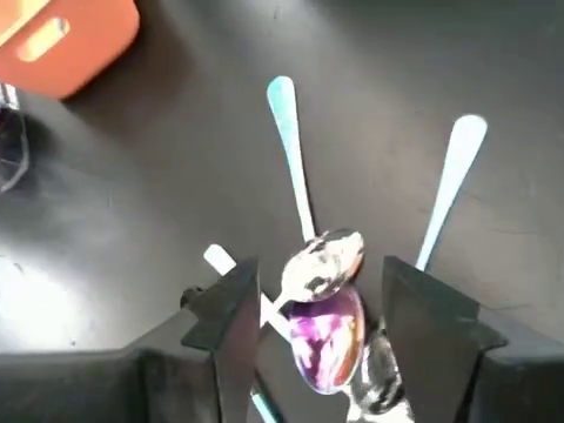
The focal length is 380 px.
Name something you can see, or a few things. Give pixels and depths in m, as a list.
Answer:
- shiny silver spoon bowl (326, 261): 0.223 m
- iridescent purple spoon bowl (321, 338): 0.199 m

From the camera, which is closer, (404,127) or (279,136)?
(404,127)

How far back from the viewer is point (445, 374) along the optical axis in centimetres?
7.5

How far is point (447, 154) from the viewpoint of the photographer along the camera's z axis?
0.721ft

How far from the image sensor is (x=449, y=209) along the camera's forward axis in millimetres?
213

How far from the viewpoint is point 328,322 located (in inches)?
7.91

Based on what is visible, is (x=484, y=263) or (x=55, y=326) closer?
(x=484, y=263)

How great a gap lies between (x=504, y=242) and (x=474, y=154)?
0.052 meters

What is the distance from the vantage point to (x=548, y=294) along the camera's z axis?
0.611 feet

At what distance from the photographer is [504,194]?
0.203 meters

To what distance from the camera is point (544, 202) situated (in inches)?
7.68

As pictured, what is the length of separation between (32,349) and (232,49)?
11.60 inches

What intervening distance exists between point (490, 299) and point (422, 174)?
77mm

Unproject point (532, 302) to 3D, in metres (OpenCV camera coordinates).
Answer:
(0.126, 0.046, 0.188)

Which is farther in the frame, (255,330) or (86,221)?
(86,221)

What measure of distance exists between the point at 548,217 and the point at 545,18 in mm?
117

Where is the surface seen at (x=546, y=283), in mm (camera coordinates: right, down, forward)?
(133, 36, 187)

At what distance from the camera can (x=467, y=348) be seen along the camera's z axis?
2.63 inches
